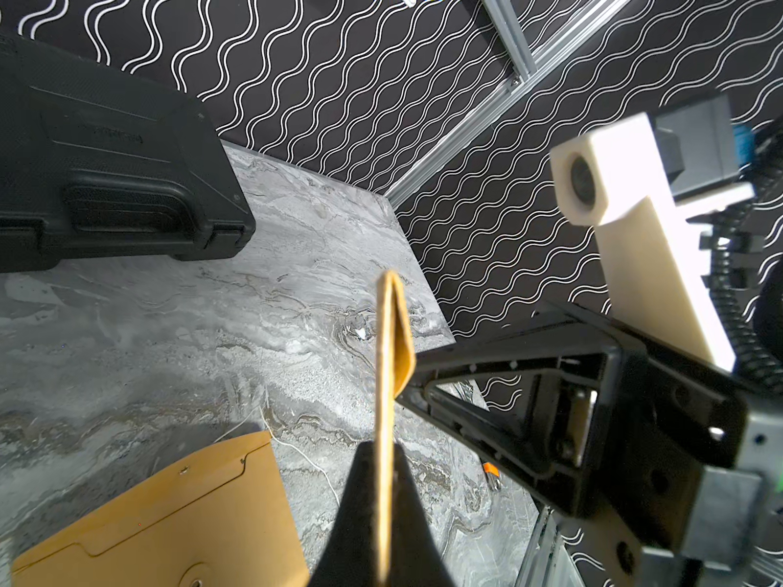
(1) what's the in-plane offset to the file bag near (x=385, y=366) from the tool tip's line
Reply in plain English.
Solution: Aligning the claw with the file bag near (x=385, y=366) in the gripper frame takes 0 mm to the right and 32 mm up.
(2) Estimate depth: the file bag near (x=385, y=366). Reply in plain English.
Solution: The file bag near (x=385, y=366) lies at roughly 82 mm from the camera.
